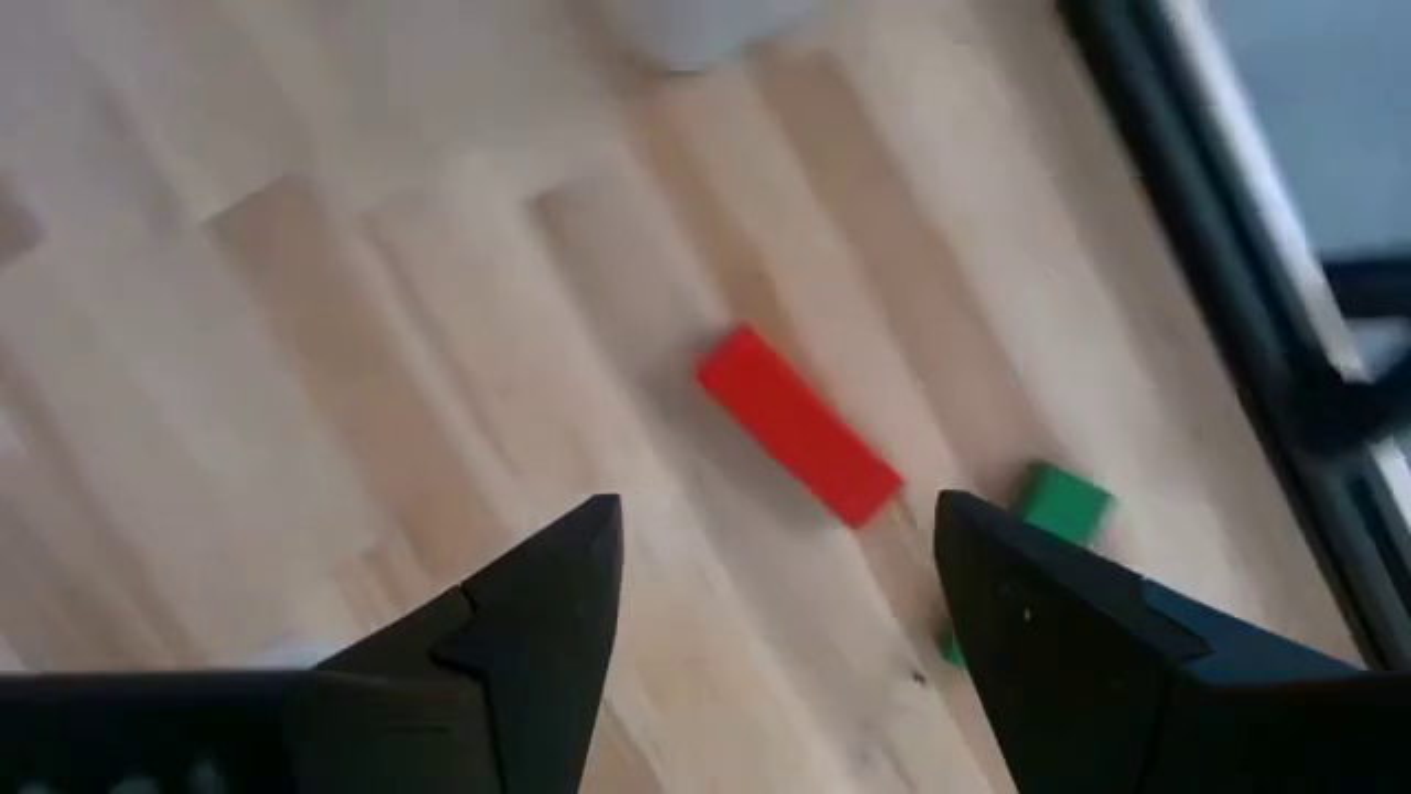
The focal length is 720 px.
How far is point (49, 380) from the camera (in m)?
0.237
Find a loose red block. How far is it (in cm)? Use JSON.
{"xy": [796, 426], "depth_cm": 23.2}
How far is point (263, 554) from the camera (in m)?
0.249
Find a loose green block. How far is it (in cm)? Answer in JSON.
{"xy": [1063, 501], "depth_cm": 24.8}
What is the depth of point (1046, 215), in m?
0.253
